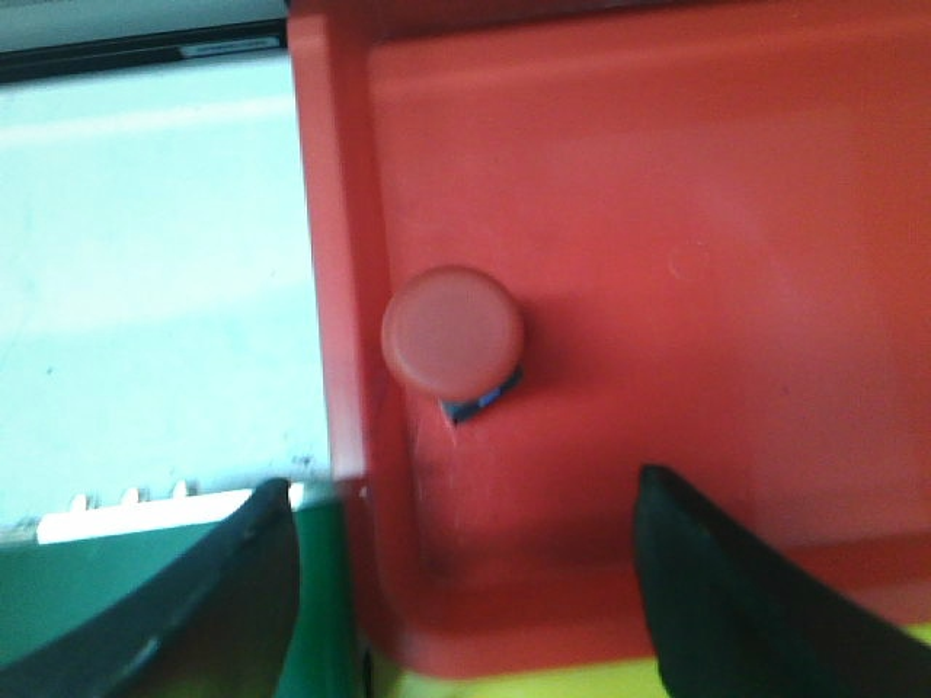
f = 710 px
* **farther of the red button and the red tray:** the red tray
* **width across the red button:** 3.7 centimeters
